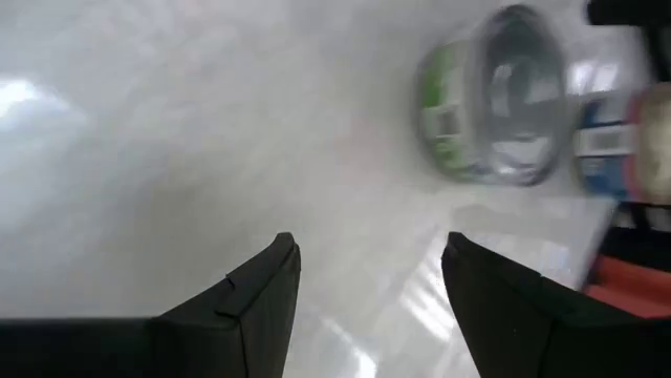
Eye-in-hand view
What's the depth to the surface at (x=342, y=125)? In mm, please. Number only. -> 147
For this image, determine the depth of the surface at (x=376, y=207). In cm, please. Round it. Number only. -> 16
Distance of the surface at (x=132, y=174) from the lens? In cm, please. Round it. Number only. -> 11
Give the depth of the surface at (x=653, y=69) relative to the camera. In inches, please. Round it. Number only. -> 13
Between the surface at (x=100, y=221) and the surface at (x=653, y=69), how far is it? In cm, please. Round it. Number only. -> 47
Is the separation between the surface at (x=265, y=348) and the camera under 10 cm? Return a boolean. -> True
